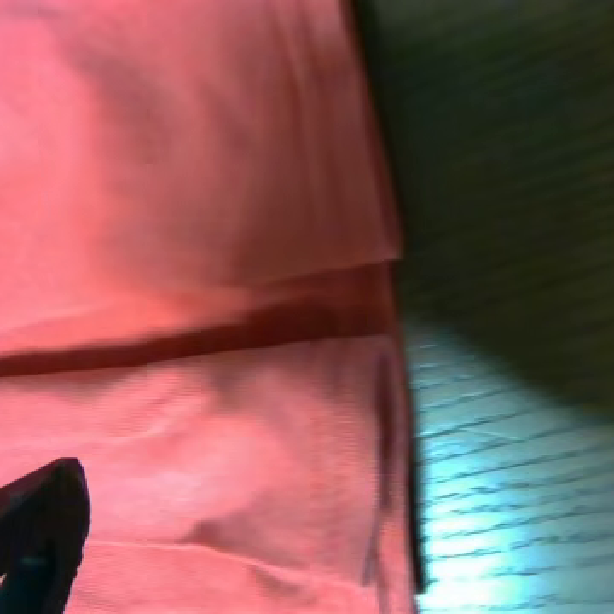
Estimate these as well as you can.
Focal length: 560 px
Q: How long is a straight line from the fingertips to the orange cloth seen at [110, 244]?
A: 9.3 cm
